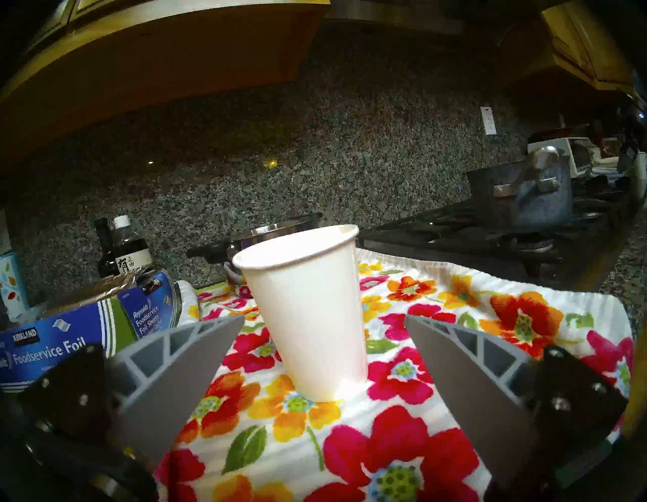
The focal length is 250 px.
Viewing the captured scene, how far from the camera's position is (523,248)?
284 millimetres

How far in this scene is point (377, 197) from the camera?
723mm

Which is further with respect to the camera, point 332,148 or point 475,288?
point 332,148

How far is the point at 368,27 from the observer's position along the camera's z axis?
0.62m

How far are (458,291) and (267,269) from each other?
21.7 cm

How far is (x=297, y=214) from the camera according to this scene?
0.65 m

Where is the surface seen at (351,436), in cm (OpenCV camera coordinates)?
(1.7, 10.5, 12.9)

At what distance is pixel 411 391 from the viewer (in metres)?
0.15

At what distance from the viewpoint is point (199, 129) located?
544mm

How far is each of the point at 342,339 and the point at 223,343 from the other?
0.07m

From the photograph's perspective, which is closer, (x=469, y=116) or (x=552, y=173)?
(x=552, y=173)

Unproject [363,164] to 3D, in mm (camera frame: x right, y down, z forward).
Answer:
(117, -253, 696)

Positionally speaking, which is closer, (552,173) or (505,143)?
(552,173)

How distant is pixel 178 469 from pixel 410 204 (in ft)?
2.61

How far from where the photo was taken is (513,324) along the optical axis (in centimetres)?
17.7

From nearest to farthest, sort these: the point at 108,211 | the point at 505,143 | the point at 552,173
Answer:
the point at 552,173 < the point at 108,211 < the point at 505,143

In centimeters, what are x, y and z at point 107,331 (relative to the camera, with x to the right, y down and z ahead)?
(-22.3, 8.2, 21.8)

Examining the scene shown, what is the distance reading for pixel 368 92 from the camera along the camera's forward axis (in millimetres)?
676

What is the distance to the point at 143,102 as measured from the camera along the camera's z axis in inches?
18.82

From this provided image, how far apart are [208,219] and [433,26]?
3.062ft

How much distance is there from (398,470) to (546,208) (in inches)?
13.51

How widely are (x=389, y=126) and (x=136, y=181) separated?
0.70 meters

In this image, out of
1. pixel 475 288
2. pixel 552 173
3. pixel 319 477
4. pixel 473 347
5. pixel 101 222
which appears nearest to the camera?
pixel 473 347
